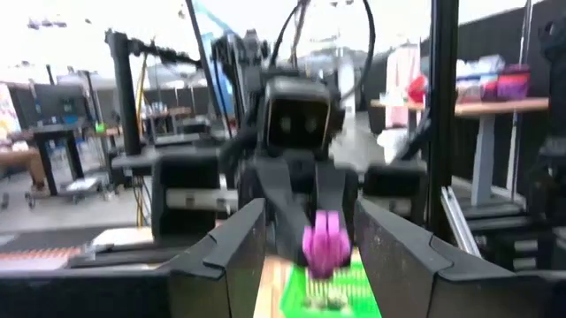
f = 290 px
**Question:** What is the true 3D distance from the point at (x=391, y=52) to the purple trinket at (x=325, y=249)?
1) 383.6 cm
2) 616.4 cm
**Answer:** 1)

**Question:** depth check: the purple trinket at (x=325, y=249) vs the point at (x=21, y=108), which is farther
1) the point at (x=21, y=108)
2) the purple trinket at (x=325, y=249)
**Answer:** 1)

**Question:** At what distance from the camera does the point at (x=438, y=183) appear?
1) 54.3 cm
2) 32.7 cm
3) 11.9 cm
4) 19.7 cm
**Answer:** 1)

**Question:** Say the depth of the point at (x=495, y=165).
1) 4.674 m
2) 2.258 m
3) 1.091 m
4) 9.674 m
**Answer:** 2)

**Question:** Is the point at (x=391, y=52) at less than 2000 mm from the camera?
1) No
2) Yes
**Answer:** 1)

